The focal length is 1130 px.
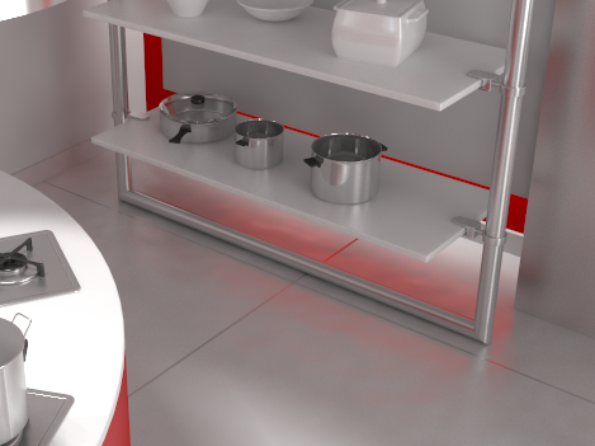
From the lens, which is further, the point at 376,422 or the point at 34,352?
the point at 376,422

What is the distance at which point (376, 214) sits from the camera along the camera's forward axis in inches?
150

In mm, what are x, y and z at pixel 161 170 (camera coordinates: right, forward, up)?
(-607, 5009, 233)

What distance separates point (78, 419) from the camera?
6.74 feet

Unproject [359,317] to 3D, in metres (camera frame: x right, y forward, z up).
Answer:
(0.21, 4.01, -0.33)

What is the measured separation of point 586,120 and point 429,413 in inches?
40.9

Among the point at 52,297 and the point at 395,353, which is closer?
the point at 52,297

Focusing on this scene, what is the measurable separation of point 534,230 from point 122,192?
1.72 metres

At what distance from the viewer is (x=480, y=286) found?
3794 mm

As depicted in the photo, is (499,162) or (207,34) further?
(207,34)

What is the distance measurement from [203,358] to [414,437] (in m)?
0.75

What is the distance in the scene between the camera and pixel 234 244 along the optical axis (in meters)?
4.42

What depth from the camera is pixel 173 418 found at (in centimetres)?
347

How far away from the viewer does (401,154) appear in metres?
4.20

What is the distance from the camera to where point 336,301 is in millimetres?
4093

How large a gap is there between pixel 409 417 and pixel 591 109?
1.11m

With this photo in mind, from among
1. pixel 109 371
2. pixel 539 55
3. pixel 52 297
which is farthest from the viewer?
pixel 539 55

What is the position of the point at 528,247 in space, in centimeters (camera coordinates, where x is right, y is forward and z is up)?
(78, 395, -8)

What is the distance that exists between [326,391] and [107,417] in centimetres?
162

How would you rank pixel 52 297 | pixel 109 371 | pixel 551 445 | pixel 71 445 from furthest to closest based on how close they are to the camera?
pixel 551 445
pixel 52 297
pixel 109 371
pixel 71 445

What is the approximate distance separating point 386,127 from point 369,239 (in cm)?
66

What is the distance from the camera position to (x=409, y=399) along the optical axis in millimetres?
3601

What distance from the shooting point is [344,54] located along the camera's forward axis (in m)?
3.63
